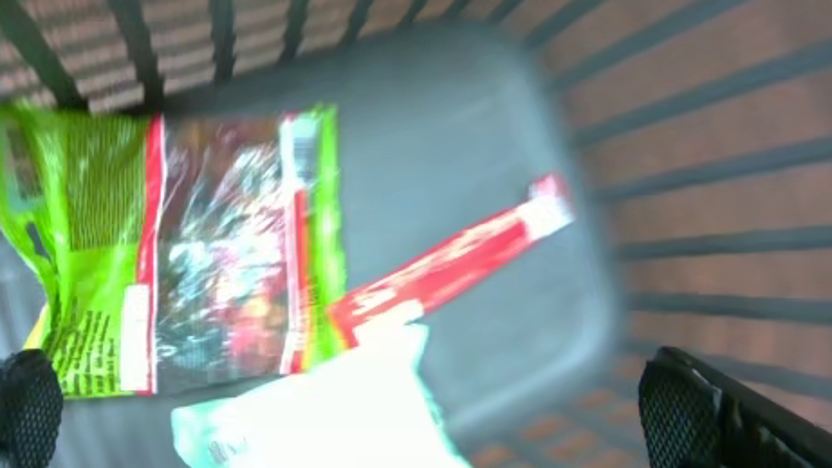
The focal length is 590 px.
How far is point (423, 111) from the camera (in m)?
0.354
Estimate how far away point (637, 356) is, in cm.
33.6
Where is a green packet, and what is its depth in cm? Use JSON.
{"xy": [168, 217], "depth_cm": 30.9}
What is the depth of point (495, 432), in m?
0.326
